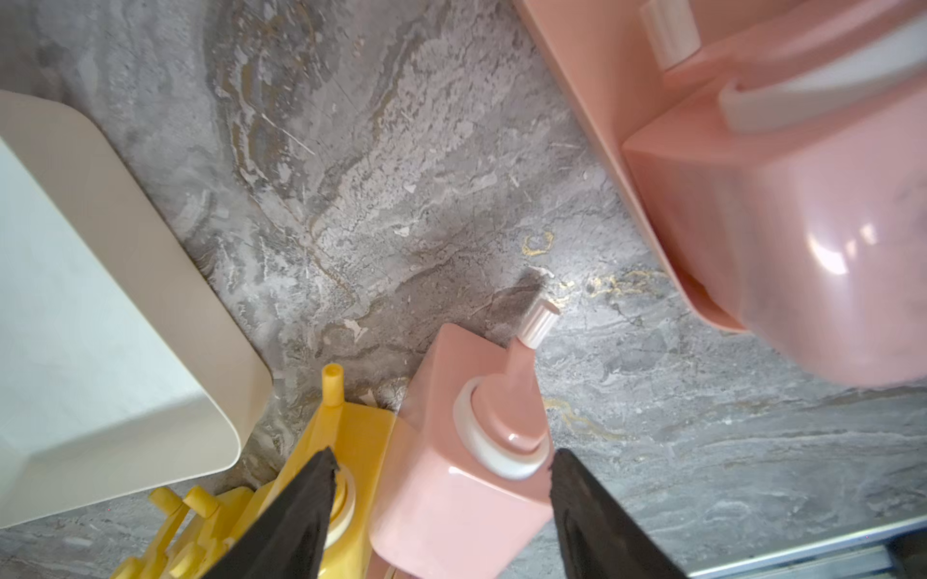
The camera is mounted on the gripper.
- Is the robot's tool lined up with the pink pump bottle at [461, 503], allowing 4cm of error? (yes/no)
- Yes
